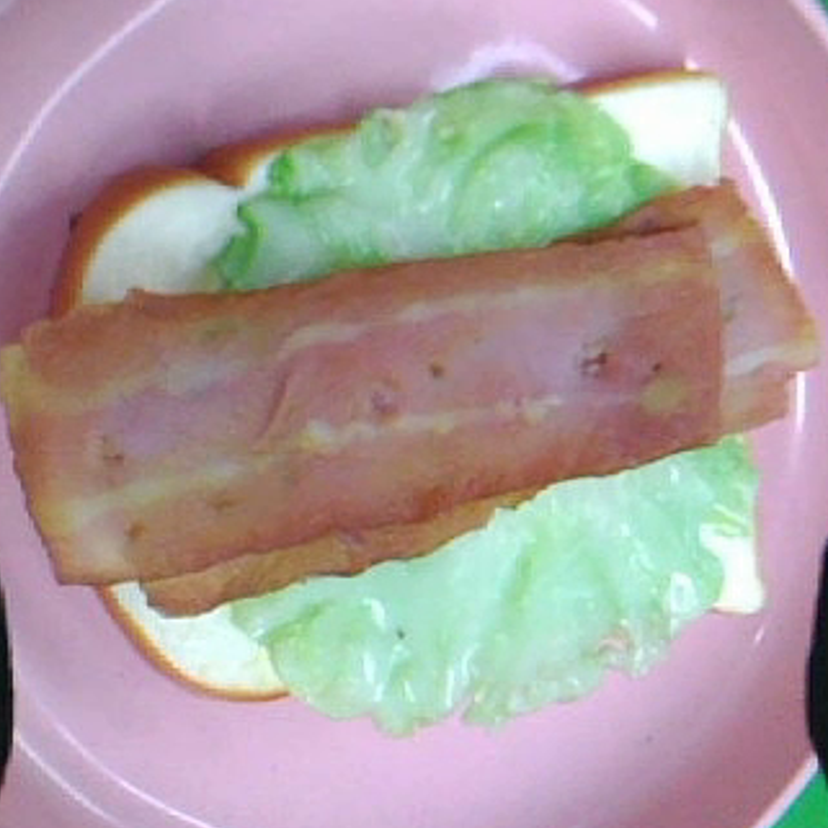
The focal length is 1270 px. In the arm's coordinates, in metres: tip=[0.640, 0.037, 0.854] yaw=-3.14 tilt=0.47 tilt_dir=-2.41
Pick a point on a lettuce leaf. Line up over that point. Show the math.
Lettuce leaf: pixel (465, 184)
Going straight down, the gripper lands at: (201, 458)
Gap right in the picture: about 0.047 m
Gap up in the picture: about 0.045 m
Picture right, in the arm's axes = (cos(yaw), sin(yaw)) = (cos(-3.14), sin(-3.14)) = (-1.000, -0.002)
Picture up, in the arm's axes = (-sin(yaw), cos(yaw)) = (0.002, -1.000)
Move = gap right * picture right + gap up * picture up = 0.047 * (-1.000, -0.002) + 0.045 * (0.002, -1.000) = (-0.047, -0.045) m
Goal = tip + move = (0.640, 0.037) + (-0.047, -0.045) = (0.593, -0.008) m
Distance to move = sqrt((-0.047)^2 + (-0.045)^2) = 0.065 m
Lined up to begin with (within 0.02 m)? 0.065 >= 0.02, so no
